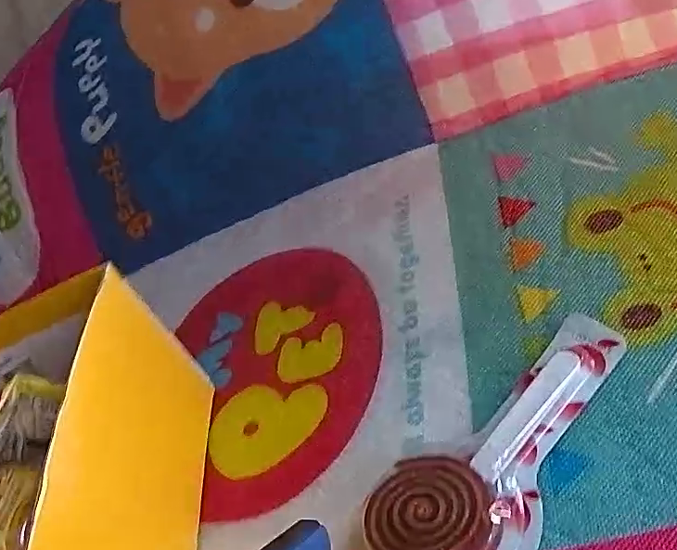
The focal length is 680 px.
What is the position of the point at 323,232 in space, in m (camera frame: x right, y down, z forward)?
(-0.007, -0.020, 0.321)

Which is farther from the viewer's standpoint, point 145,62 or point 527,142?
point 145,62

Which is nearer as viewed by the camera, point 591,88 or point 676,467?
point 676,467

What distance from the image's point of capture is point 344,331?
0.28 metres

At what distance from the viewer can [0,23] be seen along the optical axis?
3.193 ft

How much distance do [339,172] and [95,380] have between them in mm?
164

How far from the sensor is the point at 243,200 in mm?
354

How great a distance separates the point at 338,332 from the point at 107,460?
10.7 centimetres

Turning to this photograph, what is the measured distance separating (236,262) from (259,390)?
0.08 meters

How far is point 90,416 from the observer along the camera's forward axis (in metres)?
0.21

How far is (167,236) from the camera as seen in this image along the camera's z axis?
0.37 metres

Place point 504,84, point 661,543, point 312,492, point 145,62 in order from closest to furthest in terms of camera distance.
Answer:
point 661,543
point 312,492
point 504,84
point 145,62

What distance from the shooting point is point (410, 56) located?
1.022 ft

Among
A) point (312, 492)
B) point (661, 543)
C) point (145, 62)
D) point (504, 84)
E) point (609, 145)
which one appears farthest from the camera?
point (145, 62)

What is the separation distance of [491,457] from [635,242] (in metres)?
0.10

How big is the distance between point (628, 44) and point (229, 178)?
203 mm

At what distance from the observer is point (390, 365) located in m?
0.25

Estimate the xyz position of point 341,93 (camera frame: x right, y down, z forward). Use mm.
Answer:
(-1, -86, 325)

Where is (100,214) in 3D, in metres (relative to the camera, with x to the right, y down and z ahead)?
(-0.137, -0.037, 0.381)

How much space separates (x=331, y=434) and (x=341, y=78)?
0.17 metres

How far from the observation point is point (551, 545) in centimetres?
17.7

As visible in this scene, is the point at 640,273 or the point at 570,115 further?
the point at 570,115

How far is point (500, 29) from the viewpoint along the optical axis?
29.8cm
